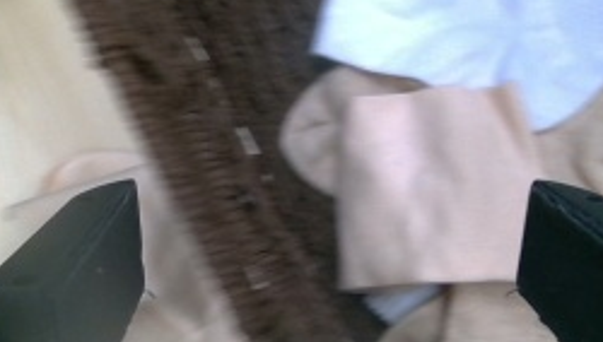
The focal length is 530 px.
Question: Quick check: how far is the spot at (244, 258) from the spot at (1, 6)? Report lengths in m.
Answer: 0.227 metres

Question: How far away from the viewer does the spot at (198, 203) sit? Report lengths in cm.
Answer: 13.6 centimetres

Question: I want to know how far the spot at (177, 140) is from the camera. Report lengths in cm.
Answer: 14.4 centimetres

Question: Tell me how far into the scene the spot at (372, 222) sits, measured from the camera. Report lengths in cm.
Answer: 20.7 centimetres

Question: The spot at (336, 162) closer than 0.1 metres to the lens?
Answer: no

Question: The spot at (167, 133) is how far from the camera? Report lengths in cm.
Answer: 14.0 centimetres

